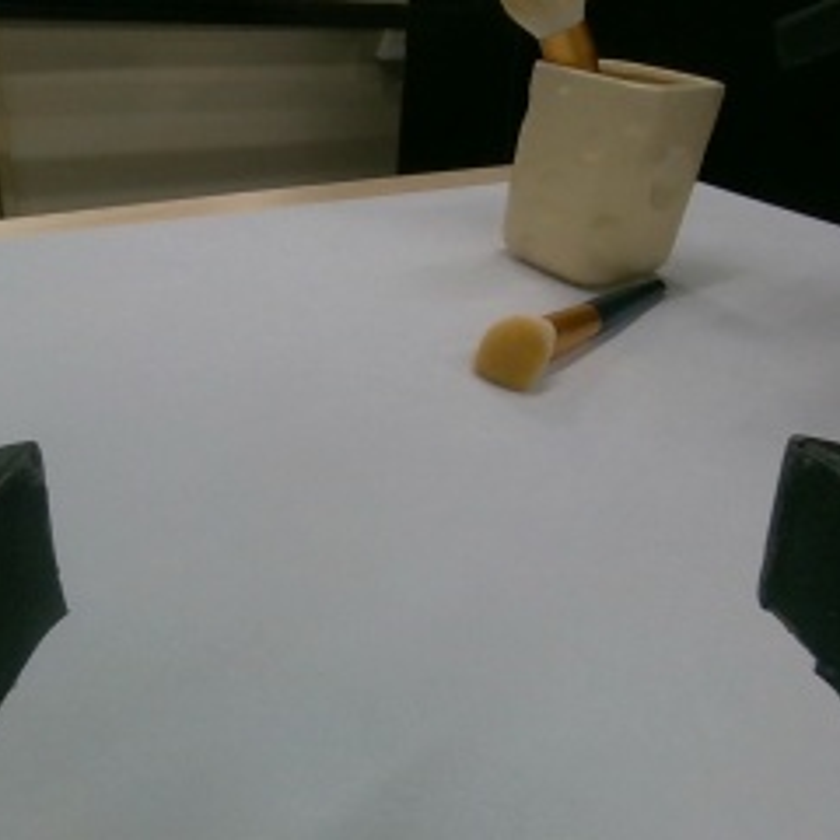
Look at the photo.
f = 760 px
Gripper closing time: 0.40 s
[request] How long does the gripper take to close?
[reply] 0.40 s
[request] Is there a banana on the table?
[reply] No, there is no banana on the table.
[request] is the cup near (610, 166) over 40 mm wide
(yes/no)
[reply] yes
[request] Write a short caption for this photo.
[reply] A robot gripper's view of a brush lying in front of a cream holder on a pale table.
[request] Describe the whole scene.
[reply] A pale tabletop fills most of the view, with dark gripper fingers at the left and right edges. Toward the back right stands a cream-coloured holder with a brush in it, and another brush with a dark handle lies on the table in front. The background is mostly dark, with a lighter striped area at the upper left.
